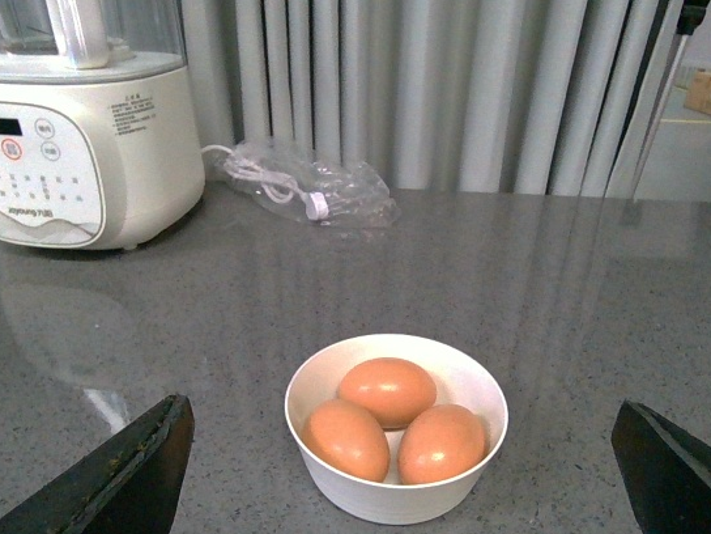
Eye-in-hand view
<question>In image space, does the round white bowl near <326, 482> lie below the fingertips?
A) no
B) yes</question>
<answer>B</answer>
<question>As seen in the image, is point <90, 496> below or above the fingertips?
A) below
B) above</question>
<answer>A</answer>
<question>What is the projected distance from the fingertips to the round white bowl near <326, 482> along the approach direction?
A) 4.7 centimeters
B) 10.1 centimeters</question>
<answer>B</answer>
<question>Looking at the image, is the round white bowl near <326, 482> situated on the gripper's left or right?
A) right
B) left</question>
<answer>B</answer>
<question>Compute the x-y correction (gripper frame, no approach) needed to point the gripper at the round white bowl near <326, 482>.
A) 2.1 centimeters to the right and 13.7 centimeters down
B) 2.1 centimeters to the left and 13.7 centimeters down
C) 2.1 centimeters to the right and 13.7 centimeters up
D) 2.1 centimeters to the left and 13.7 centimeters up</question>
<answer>B</answer>
